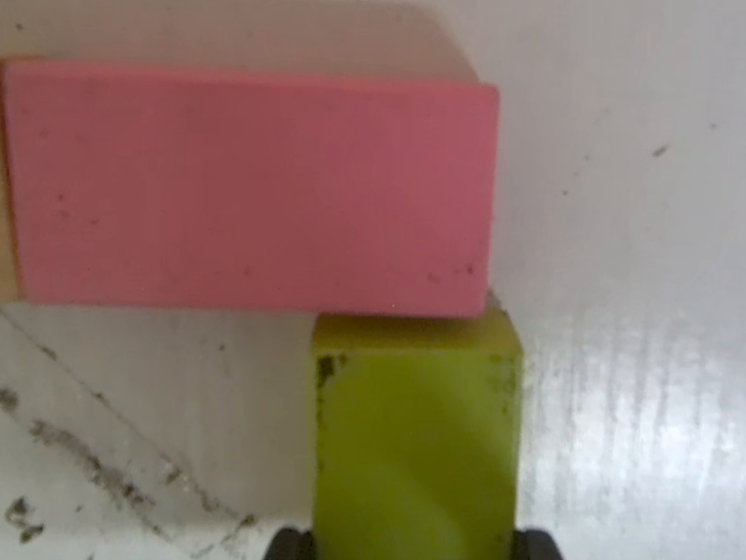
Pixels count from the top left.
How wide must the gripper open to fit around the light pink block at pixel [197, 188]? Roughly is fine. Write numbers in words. three centimetres
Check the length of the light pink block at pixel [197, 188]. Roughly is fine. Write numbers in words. six centimetres
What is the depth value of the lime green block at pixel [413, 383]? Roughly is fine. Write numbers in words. eight centimetres
